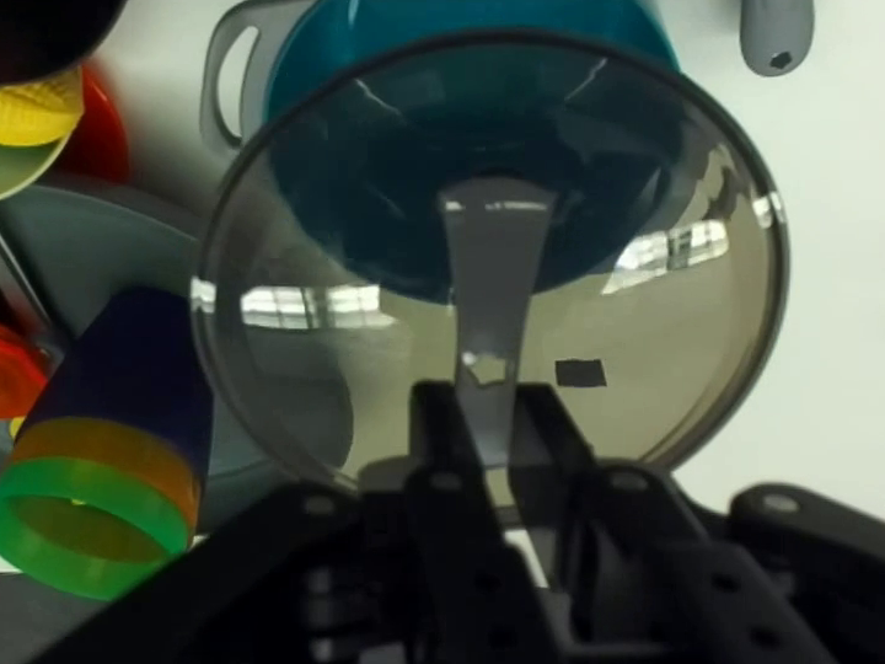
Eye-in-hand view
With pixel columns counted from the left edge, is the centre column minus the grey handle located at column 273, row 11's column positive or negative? positive
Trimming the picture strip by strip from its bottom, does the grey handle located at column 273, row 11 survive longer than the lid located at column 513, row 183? yes
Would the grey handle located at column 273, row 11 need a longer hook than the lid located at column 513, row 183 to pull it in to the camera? yes
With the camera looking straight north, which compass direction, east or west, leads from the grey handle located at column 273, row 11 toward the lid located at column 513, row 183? east
